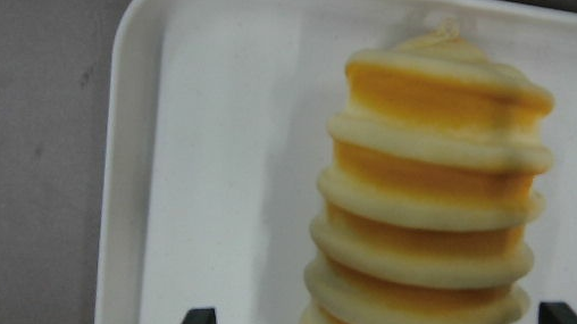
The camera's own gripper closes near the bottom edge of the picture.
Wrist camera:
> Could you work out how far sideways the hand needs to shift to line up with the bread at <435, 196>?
Right 14 millimeters
